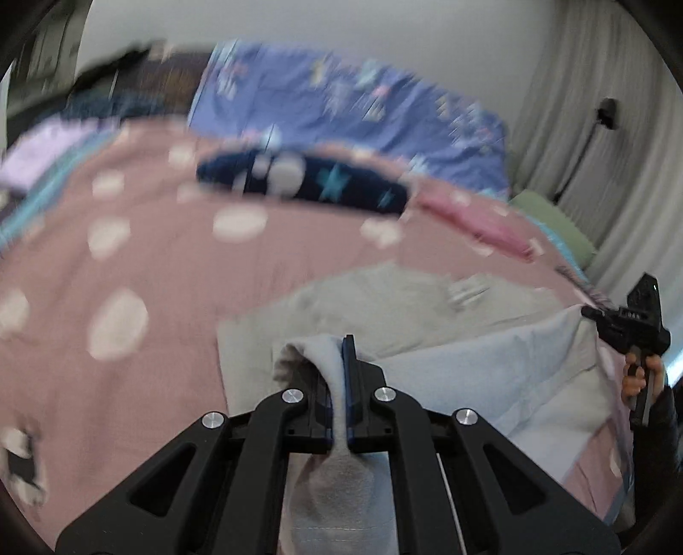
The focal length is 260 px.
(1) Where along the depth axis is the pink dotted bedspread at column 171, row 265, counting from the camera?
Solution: The camera is 0.226 m from the pink dotted bedspread at column 171, row 265.
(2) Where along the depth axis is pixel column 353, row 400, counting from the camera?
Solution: The camera is 0.077 m from pixel column 353, row 400.
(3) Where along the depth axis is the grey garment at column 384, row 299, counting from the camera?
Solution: The camera is 0.258 m from the grey garment at column 384, row 299.
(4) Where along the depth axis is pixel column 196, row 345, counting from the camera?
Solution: The camera is 0.172 m from pixel column 196, row 345.
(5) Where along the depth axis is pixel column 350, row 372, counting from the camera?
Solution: The camera is 0.090 m from pixel column 350, row 372.
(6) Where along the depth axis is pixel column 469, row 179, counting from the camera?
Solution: The camera is 1.013 m from pixel column 469, row 179.
